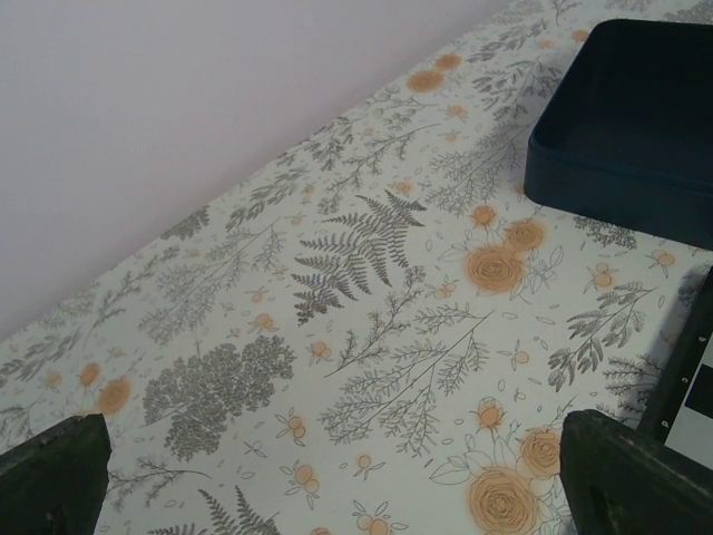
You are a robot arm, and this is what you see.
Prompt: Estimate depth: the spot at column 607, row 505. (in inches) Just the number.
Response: 3.3

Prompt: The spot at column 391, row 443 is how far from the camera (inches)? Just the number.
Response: 13.0

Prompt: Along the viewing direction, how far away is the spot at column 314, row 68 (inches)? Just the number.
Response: 20.1

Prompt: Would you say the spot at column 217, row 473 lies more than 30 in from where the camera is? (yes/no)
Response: No

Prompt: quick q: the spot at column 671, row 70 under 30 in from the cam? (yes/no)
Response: Yes

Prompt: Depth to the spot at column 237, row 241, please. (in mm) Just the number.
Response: 466

